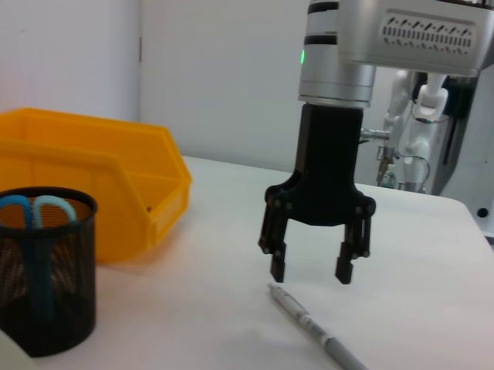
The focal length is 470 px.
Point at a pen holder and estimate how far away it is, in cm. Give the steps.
Location: (45, 285)
Opposite edges: (48, 186), (48, 355)
Apparent size = 355 − 186 = 169 px
True size ≈ 12.8 cm
Depth = focal length × true size / apparent size = 470 × 12.8 / 169 = 35.6 cm
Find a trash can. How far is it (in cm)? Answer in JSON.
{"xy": [99, 177], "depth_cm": 43.5}
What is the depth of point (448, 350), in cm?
40.1
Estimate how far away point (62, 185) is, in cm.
44.7
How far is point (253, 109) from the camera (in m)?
0.847
